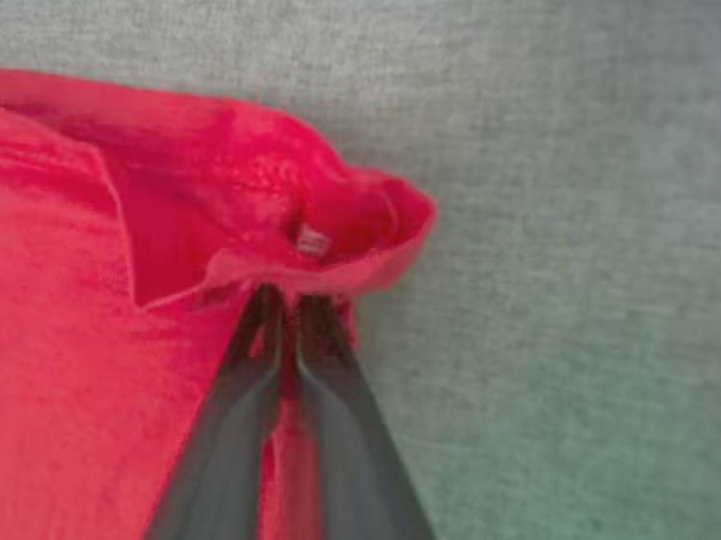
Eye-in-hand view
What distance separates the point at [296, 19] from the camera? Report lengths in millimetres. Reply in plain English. From the viewpoint of this photo, the point at [296, 19] is 106 mm away.
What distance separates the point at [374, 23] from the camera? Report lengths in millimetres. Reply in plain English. From the viewpoint of this photo, the point at [374, 23] is 102 mm away.
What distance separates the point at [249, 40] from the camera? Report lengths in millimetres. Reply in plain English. From the viewpoint of this photo, the point at [249, 40] is 109 mm away.
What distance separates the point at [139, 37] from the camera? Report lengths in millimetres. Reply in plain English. From the viewpoint of this photo, the point at [139, 37] is 111 mm away.
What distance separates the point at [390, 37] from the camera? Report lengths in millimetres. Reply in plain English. From the viewpoint of this photo, the point at [390, 37] is 101 mm away.
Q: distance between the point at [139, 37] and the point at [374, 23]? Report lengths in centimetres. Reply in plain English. The point at [139, 37] and the point at [374, 23] are 5.9 cm apart.
